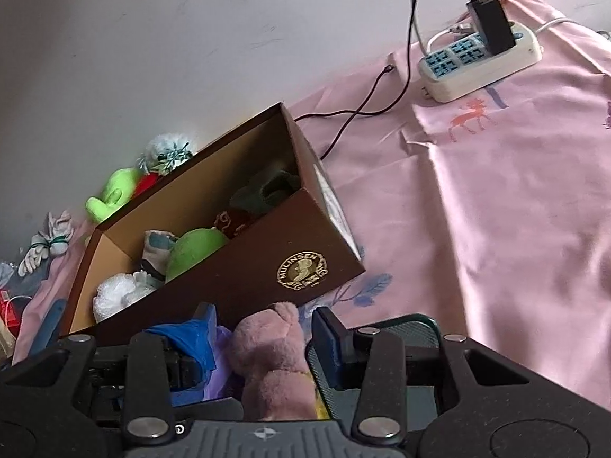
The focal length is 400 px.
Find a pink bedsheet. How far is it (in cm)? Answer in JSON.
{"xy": [523, 212], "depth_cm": 28.4}
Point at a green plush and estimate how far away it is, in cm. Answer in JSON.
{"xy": [194, 245], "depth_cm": 42.1}
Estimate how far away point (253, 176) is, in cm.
48.0
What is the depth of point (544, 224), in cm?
26.3
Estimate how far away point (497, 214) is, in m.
0.30
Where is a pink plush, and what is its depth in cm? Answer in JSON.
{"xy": [267, 343], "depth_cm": 27.2}
